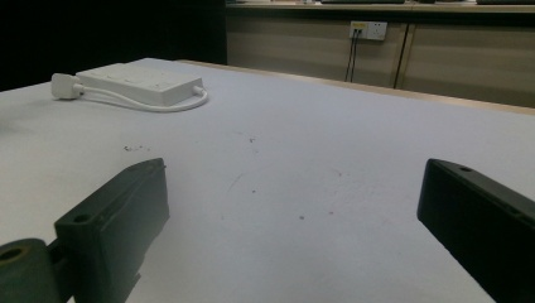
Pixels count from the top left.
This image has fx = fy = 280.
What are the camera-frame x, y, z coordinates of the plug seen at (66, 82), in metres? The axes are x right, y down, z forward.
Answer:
[-0.298, -0.102, 0.404]
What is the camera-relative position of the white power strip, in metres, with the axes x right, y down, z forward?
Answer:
[-0.152, -0.089, 0.383]
